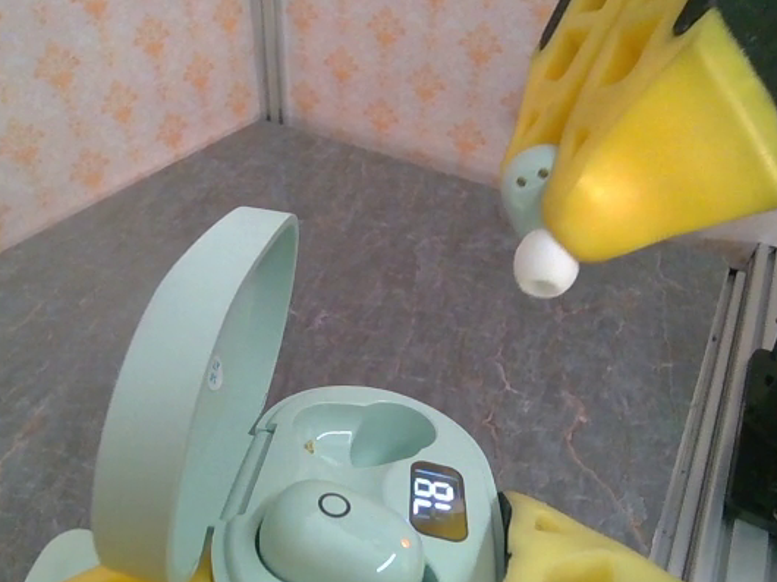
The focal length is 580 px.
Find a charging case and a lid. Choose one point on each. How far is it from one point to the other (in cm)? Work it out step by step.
Charging case: at (175, 405), depth ~ 5.2 cm
Lid: at (195, 377), depth ~ 5.3 cm
Gap in the image plane ~ 0.3 cm
Depth gap = 5.3 - 5.2 = 0.1 cm
Total distance = sqrt(gap in the image plane**2 + depth gap**2) = sqrt(0.3**2 + 0.1**2) = 0.3 cm
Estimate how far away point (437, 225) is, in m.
0.708
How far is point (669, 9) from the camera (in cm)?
8.7
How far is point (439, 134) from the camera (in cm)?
84.3
